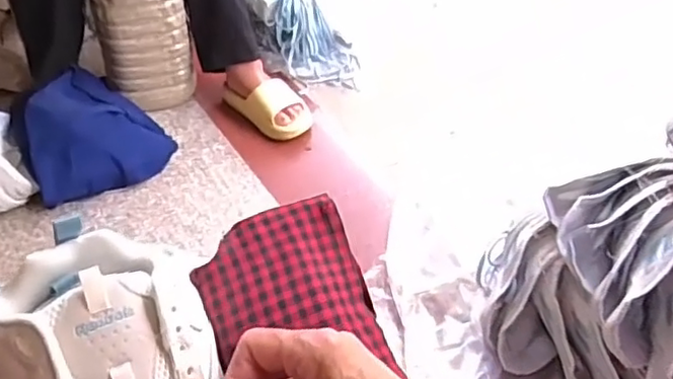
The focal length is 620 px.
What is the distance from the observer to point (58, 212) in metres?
1.092

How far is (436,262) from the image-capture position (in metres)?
0.972

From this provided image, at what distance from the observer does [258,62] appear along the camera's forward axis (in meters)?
1.264

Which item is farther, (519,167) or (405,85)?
(405,85)

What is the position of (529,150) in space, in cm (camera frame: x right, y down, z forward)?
(37.5, -7.6, 119.5)

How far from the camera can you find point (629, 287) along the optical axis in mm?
677

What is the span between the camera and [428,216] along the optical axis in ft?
3.414

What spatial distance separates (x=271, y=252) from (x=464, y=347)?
531 millimetres

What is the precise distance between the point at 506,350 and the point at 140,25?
2.821 ft

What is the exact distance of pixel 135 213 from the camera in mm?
1087

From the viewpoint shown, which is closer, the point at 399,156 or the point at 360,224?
the point at 360,224

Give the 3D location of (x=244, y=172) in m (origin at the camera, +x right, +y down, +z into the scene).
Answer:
(-0.173, -0.032, 1.166)

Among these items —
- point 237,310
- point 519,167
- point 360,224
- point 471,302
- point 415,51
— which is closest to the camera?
point 237,310

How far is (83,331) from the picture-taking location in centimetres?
33.6

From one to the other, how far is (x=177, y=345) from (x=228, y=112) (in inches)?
37.90

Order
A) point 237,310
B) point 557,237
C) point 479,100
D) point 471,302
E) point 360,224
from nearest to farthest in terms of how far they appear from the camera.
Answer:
1. point 237,310
2. point 557,237
3. point 471,302
4. point 360,224
5. point 479,100

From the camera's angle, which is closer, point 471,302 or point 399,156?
point 471,302

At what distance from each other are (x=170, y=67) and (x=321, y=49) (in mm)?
345

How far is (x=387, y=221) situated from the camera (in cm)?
105.0

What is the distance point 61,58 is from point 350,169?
0.579m

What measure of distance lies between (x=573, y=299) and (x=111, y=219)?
2.491ft

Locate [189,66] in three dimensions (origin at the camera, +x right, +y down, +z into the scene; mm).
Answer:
(-305, -254, 1267)

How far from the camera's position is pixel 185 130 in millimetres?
1254
